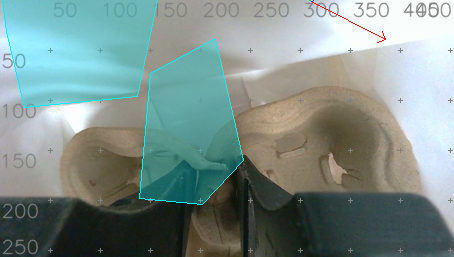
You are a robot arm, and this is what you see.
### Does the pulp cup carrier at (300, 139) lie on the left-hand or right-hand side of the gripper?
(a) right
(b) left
(a) right

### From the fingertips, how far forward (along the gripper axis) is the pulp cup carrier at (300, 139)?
0.4 in

